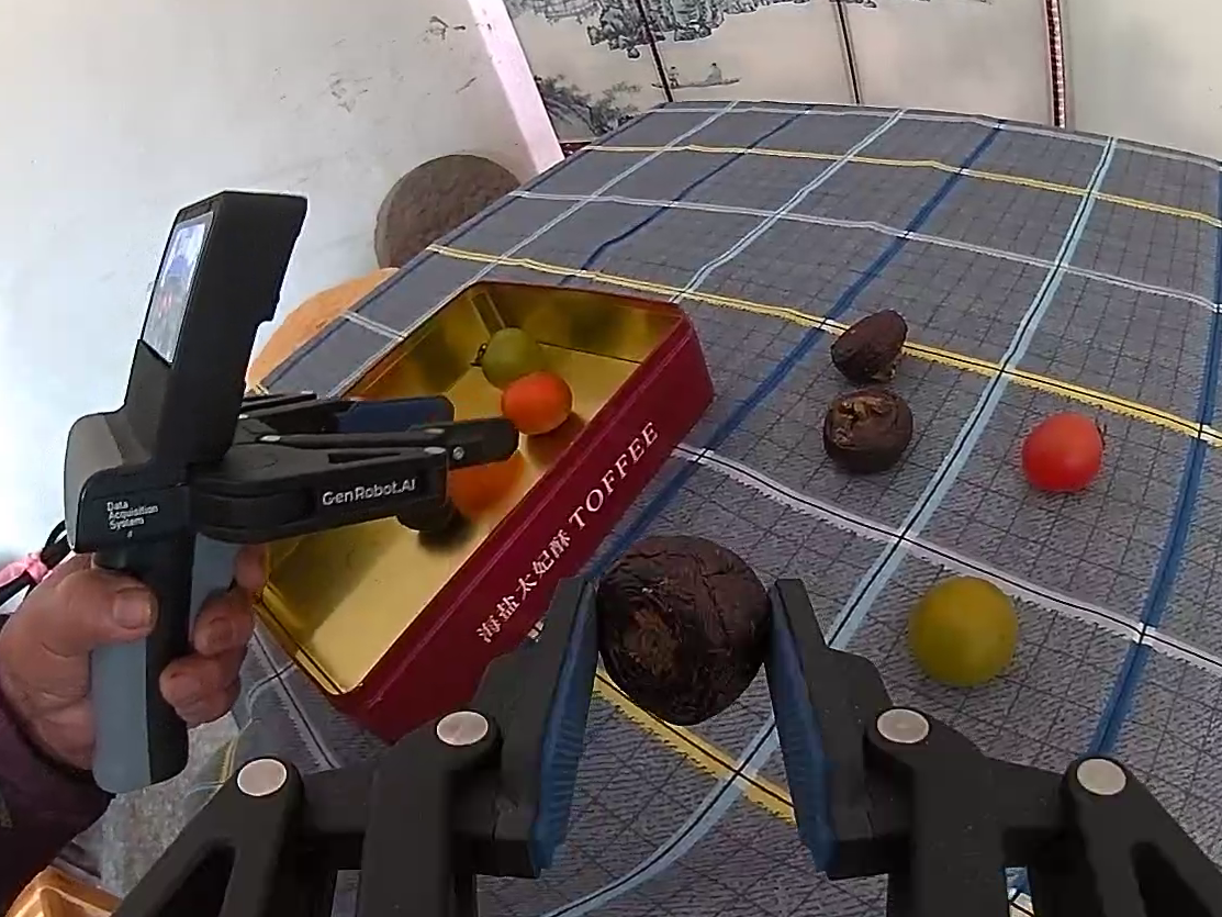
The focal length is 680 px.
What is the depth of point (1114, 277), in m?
0.327
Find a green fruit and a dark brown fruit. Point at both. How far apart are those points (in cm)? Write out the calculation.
Green fruit: pixel (965, 624), depth ≈ 18.9 cm
Dark brown fruit: pixel (684, 619), depth ≈ 10.9 cm
Difference across the image ≈ 9.2 cm
Depth difference = 18.9 - 10.9 = 8.0 cm
Distance = √(difference across the image² + depth difference²) = √(9.2² + 8.0²) = 12.2 cm
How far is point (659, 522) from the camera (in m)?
0.293
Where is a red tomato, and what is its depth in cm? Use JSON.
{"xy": [1063, 450], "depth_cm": 23.0}
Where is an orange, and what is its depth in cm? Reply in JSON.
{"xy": [538, 401], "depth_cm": 33.9}
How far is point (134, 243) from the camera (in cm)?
118.3
